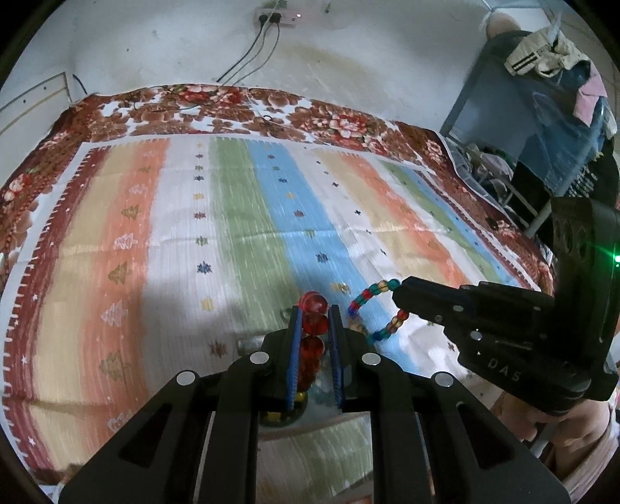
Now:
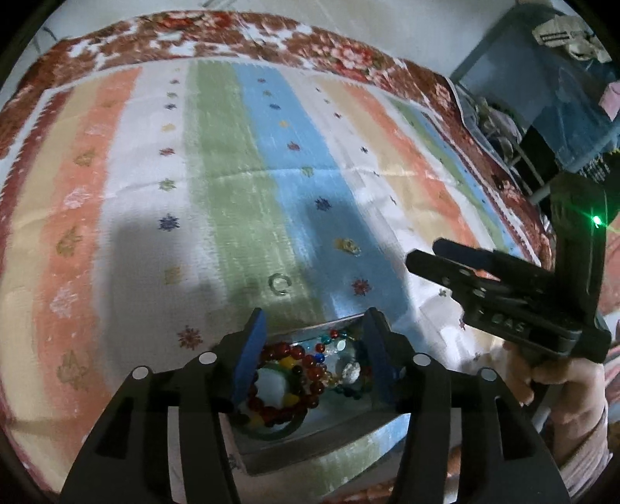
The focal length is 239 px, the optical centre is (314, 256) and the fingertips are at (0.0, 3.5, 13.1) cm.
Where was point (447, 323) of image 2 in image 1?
[435, 346]
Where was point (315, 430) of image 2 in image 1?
[313, 428]
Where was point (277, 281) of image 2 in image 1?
[286, 313]
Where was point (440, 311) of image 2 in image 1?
[428, 337]
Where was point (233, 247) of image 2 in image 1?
[253, 288]
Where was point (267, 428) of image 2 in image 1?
[279, 421]
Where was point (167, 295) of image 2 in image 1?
[202, 318]
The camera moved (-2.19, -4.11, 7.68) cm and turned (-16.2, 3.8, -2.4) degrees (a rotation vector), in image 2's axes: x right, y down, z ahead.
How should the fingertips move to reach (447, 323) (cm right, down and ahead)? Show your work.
In image 1: (435, 346)
Lens distortion: too large to triangulate
Estimated depth ≈ 29.3 cm
Right of the camera ≈ 19.1 cm
Down from the camera ≈ 9.7 cm
Offset = (right, down, depth) - fingertips = (19.1, 9.7, 29.3) - (0.0, 3.5, 13.1) = (19.1, 6.2, 16.2) cm
Would closing now pinch that exact spot? no
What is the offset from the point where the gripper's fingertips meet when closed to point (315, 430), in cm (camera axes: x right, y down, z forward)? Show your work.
In image 1: (313, 428)
Lens distortion: large, but it has little effect on this depth
Without the rotation = (313, 428) rotated by (16.2, -3.8, 2.4) degrees = (293, 341)
Disparity in y = 341 - 430 = -89 px
Pixels from centre = 341 - 256 = 85 px
Depth = (focal length × move down - pixels from centre × move ahead) / disparity = (239 × (-4.11) - 85 × 7.68) / (-89) = (-982.29 - 652.8) / (-89) = -1635.09 / (-89) = 18.4 cm
Right of the camera ≈ 0.1 cm
Down from the camera ≈ 16.7 cm
Offset = (right, down, depth) - fingertips = (0.1, 16.7, 18.4) - (0.0, 3.5, 13.1) = (0.1, 13.2, 5.3) cm
Would closing now pinch that exact spot? no
